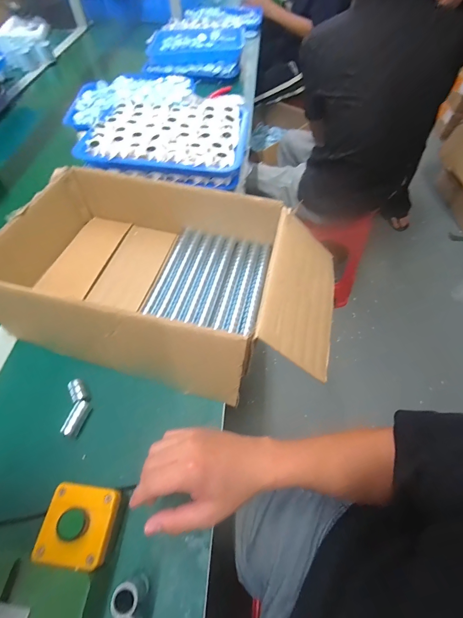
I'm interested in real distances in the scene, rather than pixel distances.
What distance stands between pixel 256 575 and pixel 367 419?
35.19 inches

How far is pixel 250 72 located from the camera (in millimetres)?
1057

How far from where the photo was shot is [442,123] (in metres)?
2.06

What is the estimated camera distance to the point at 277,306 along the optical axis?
1.295 feet

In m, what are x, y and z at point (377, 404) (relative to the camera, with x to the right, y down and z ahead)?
(0.599, 0.391, 1.225)

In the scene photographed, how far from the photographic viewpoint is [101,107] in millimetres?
809

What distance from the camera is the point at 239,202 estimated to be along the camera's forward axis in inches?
20.85

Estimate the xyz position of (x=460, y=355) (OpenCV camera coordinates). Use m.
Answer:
(1.261, 0.254, 1.653)

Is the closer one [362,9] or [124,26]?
[362,9]

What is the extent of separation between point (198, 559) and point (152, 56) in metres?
1.40

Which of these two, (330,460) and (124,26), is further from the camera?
(124,26)

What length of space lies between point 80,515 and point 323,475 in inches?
10.22

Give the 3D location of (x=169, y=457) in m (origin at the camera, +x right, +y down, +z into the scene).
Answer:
(-0.061, 0.145, 0.293)

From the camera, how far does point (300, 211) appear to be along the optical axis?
107.2cm

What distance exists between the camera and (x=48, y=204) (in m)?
0.53

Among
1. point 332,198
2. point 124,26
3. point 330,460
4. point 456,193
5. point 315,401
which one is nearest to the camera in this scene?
point 330,460

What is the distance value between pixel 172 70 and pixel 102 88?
0.29 meters

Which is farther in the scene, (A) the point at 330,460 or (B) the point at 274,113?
(B) the point at 274,113

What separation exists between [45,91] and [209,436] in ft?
5.45

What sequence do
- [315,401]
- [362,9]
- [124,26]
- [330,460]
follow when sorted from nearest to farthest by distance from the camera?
1. [330,460]
2. [362,9]
3. [315,401]
4. [124,26]

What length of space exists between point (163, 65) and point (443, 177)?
1577mm

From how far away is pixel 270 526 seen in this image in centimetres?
47.3

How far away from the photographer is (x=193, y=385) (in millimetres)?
426
